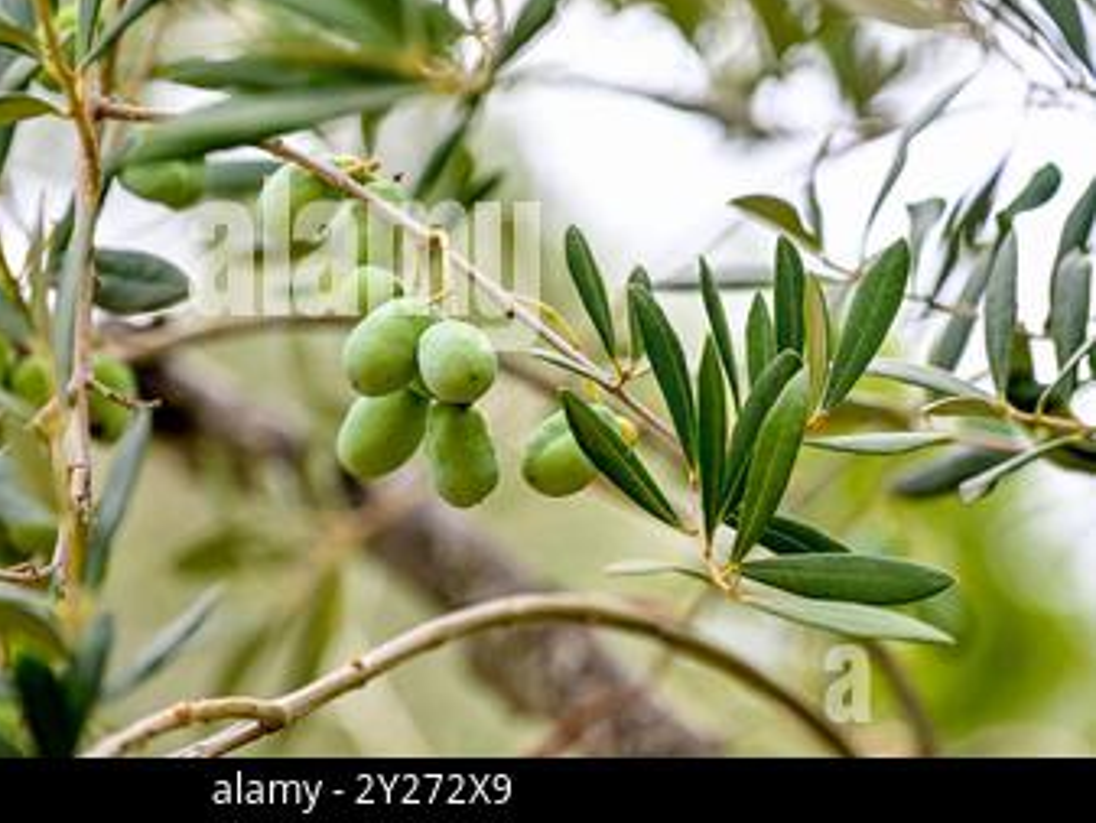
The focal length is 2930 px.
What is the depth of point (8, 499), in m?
0.676
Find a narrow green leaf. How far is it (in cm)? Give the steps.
Location: (261, 118)
Edge pixels: (134, 148), (414, 89)
Apparent span = sqrt((414 - 134)^2 + (148 - 89)^2) = 286 px
Actual span: about 6.4 cm
Distance = focal length * actual span / apparent span = 2930 * 6.4 / 286 = 65.6 cm
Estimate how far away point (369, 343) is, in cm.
71.8
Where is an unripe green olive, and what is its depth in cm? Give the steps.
Location: (564, 453)
Edge pixels: (525, 476), (622, 418)
Apparent span = sqrt((622 - 525)^2 + (476 - 418)^2) = 113 px
Actual span: about 2.9 cm
Distance = focal length * actual span / apparent span = 2930 * 2.9 / 113 = 75.2 cm
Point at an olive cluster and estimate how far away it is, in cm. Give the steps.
Location: (421, 398)
Edge pixels: (391, 300), (456, 505)
Apparent span = sqrt((456 - 391)^2 + (505 - 300)^2) = 215 px
Actual span: about 5.3 cm
Distance = focal length * actual span / apparent span = 2930 * 5.3 / 215 = 72.2 cm
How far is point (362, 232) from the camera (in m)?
0.777
